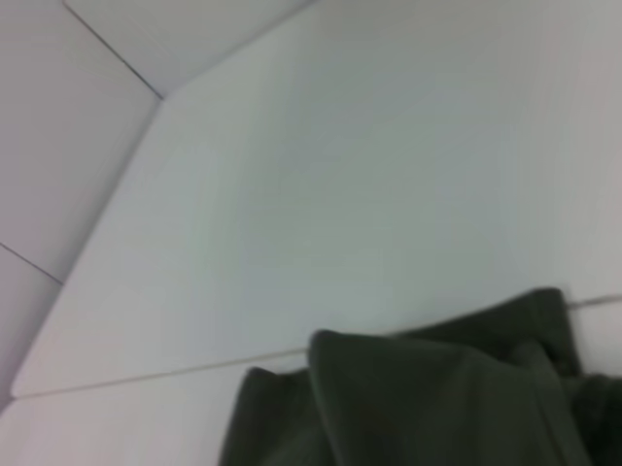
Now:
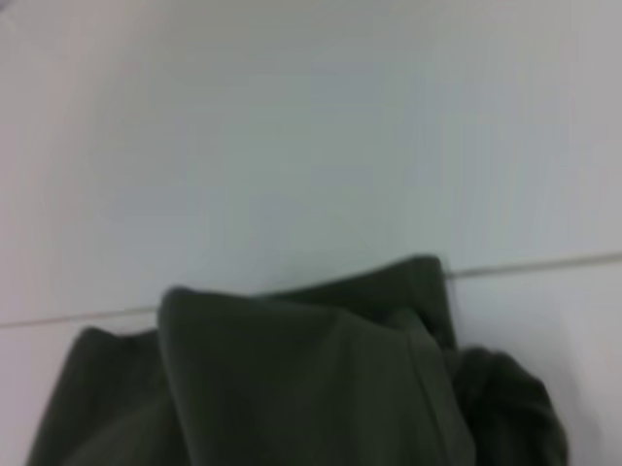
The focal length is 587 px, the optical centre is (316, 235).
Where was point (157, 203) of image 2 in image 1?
[301, 255]
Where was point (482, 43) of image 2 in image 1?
[592, 72]
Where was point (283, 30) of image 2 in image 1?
[399, 84]
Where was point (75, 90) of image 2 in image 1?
[227, 161]
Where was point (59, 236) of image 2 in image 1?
[224, 290]
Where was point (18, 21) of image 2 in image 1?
[177, 105]
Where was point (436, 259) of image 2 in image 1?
[558, 291]
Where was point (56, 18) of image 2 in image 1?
[207, 99]
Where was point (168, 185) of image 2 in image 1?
[309, 238]
